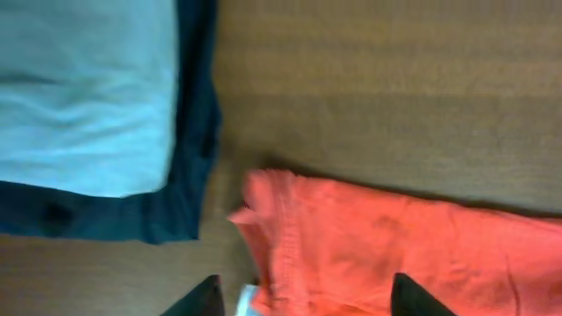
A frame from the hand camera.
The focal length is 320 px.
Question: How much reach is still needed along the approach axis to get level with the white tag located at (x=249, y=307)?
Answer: Around 129 millimetres forward.

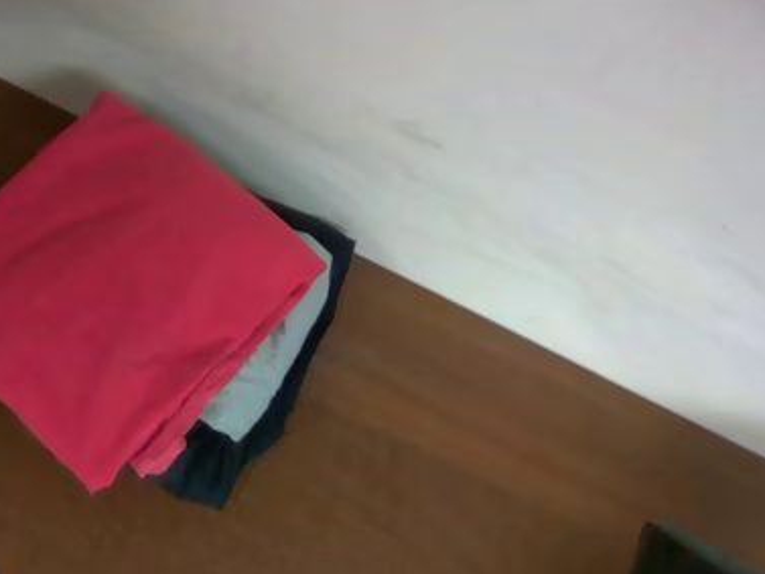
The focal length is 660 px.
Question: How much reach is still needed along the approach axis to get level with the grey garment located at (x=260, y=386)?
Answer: Around 341 millimetres forward.

